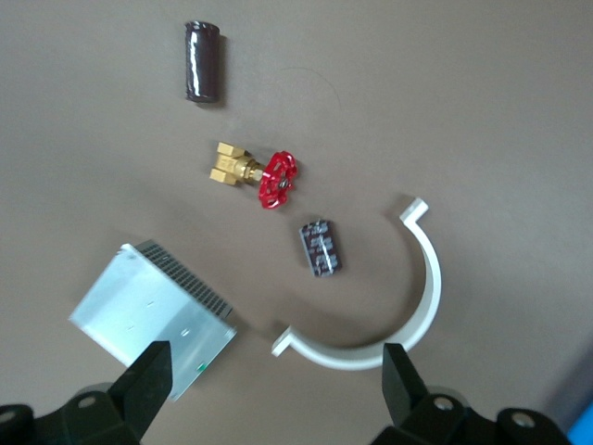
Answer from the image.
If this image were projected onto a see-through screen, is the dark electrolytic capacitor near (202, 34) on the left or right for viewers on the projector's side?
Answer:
left
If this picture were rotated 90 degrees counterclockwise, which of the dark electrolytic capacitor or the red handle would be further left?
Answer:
the dark electrolytic capacitor
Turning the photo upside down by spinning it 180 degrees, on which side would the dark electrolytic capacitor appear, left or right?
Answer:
right
